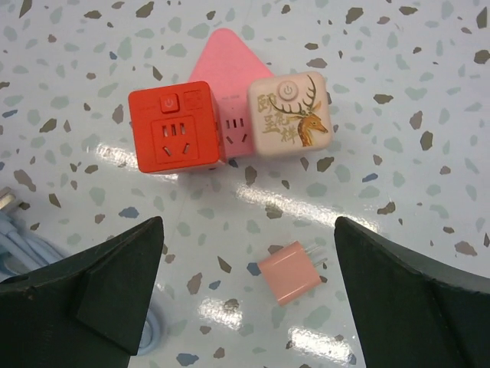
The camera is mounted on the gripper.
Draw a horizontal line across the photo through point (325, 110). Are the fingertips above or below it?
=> below
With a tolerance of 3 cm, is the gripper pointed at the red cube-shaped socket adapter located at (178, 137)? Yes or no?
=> no
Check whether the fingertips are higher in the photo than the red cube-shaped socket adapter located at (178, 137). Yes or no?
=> no
